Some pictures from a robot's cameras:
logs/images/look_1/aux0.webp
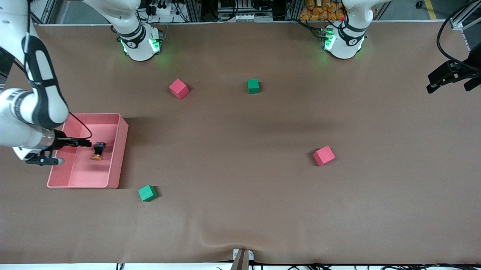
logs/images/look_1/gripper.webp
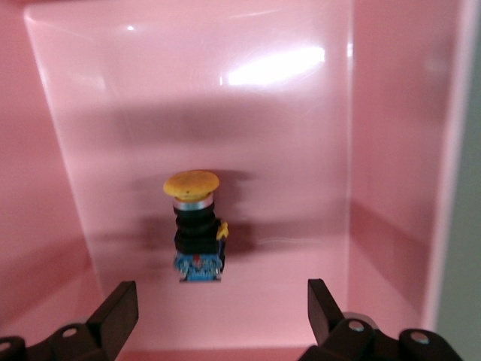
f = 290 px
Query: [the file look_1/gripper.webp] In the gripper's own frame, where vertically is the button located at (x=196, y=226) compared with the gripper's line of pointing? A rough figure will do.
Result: 2 cm up.
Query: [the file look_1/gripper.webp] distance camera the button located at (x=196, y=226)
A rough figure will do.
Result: 21 cm.
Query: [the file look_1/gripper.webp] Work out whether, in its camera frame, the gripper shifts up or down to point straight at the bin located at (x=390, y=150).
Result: Up.
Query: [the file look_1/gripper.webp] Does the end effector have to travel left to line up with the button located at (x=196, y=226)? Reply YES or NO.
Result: YES.
